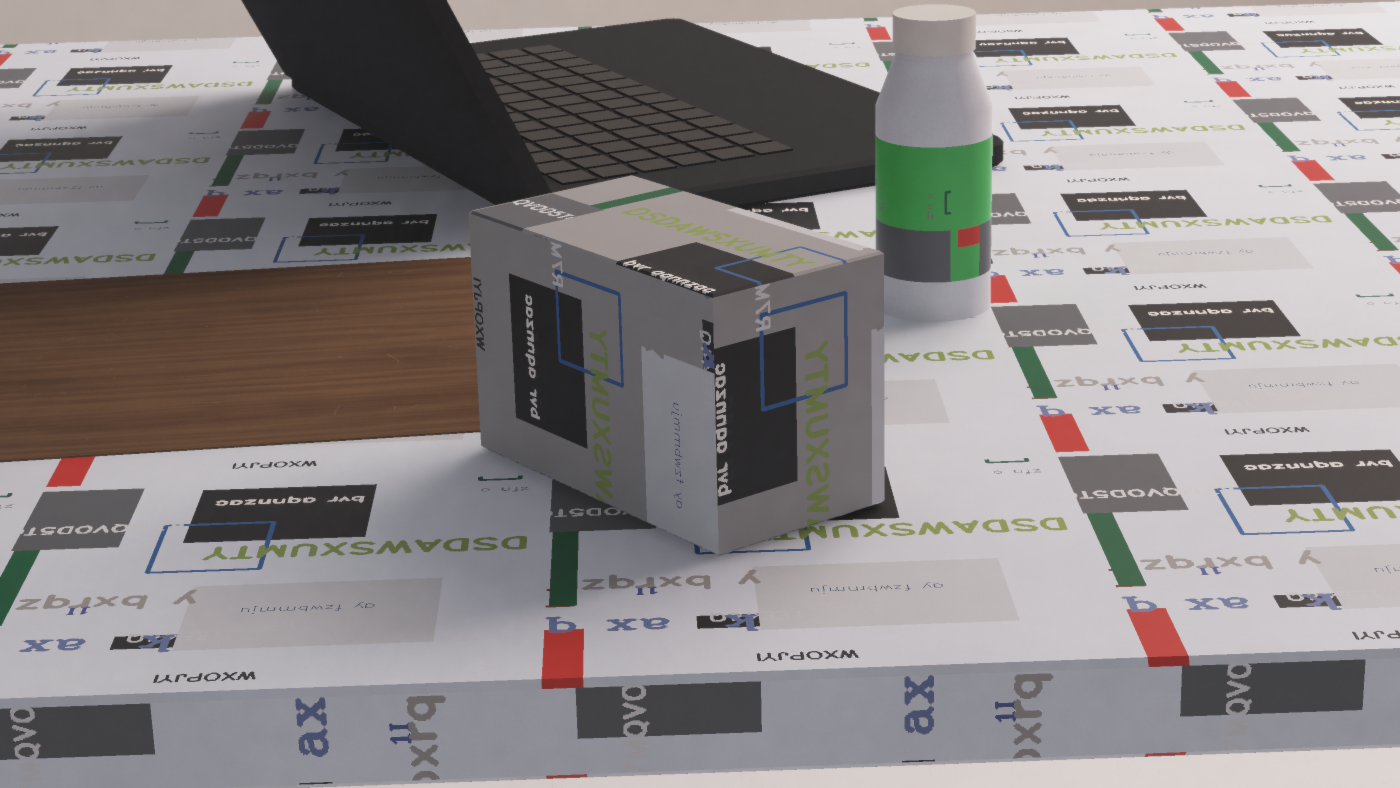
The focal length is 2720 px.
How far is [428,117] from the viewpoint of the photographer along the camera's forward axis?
1.177m

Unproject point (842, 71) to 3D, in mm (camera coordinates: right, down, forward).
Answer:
(73, -166, 1400)

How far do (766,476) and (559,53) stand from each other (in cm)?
64.2

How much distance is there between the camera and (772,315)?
30.66 inches

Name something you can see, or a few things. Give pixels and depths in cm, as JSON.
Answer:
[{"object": "box", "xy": [681, 358], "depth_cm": 78.1}, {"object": "laptop", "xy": [579, 102], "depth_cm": 129.0}]

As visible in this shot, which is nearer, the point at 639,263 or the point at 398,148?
the point at 639,263

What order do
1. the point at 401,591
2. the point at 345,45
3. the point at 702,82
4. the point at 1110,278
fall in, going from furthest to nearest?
the point at 702,82
the point at 345,45
the point at 1110,278
the point at 401,591

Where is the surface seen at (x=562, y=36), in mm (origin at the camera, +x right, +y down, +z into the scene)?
(-73, -190, 1442)

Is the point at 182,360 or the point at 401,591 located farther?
the point at 182,360

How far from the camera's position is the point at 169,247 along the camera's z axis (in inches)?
43.98

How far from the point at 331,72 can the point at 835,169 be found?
27.0cm

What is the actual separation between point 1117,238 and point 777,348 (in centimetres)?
34.8

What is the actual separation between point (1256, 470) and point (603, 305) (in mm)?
212

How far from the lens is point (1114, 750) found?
2.380ft

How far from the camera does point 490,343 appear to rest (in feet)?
2.828

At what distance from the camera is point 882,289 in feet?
2.637

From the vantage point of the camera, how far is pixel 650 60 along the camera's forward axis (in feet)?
4.527

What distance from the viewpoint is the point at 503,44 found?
4.679ft
